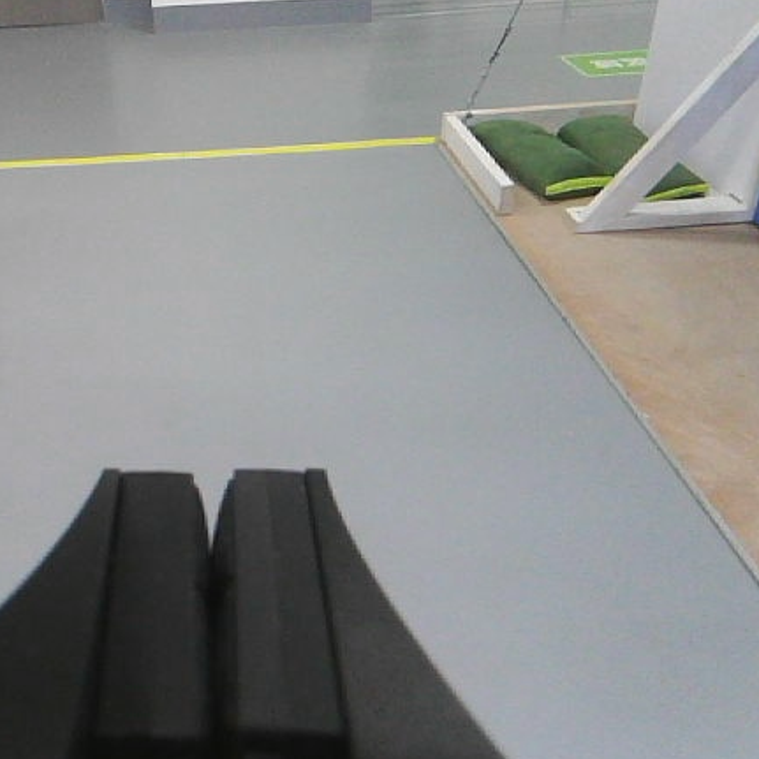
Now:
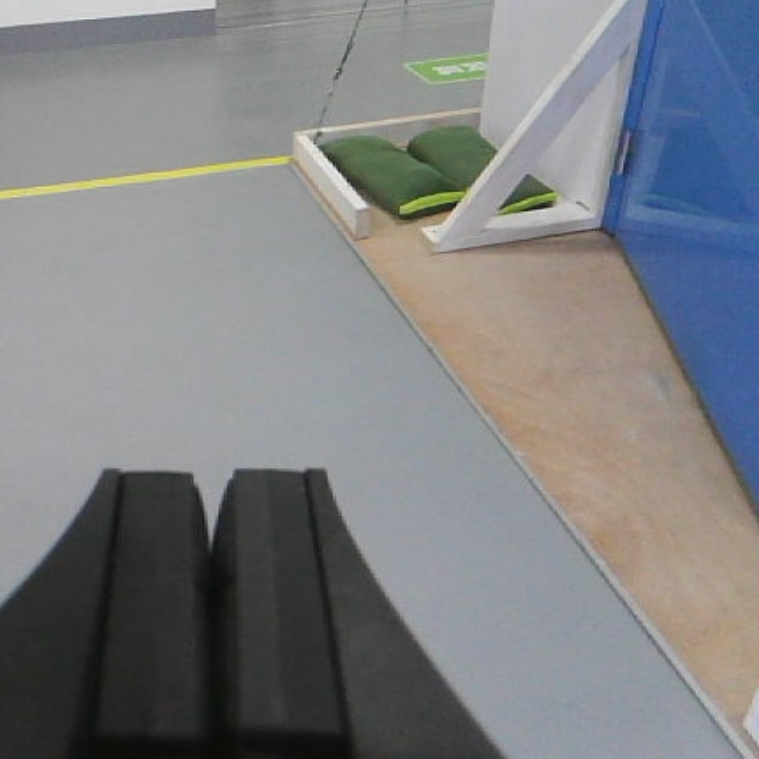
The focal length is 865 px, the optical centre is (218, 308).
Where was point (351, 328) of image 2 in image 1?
[487, 294]
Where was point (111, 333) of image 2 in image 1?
[259, 281]
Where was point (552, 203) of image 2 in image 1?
[702, 194]
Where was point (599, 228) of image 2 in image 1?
[750, 221]
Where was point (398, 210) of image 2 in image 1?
[544, 190]
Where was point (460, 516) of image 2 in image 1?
[582, 464]
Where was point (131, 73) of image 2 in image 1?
[286, 53]
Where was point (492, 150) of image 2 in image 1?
[643, 138]
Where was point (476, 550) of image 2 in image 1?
[594, 493]
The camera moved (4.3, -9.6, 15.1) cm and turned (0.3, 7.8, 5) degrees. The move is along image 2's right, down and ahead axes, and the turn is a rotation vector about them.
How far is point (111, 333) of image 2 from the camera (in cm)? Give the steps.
In image 1: (259, 281)
Lens distortion: small
With the camera's turn undone = (259, 281) rotated by (-0.3, -7.8, -5) degrees = (139, 287)
Parallax in y = 287 − 333 = -46 px
Pixels from centre = 287 − 308 = -21 px
Depth = (focal length × move down − pixels from centre × move ahead) / parallax = (865 × (-9.6) − (-21) × 15.1) / (-46) = (-8304 − (-317.1)) / (-46) = -7986.9 / (-46) = 173.6 cm
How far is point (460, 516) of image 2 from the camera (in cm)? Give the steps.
In image 1: (582, 464)
Lens distortion: small
With the camera's turn undone = (582, 464) rotated by (-0.3, -7.8, -5) degrees = (462, 435)
Parallax in y = 435 − 516 = -81 px
Pixels from centre = 435 − 308 = 127 px
Depth = (focal length × move down − pixels from centre × move ahead) / parallax = (865 × (-9.6) − 127 × 15.1) / (-81) = (-8304 − 1917.7) / (-81) = -10221.7 / (-81) = 126.2 cm
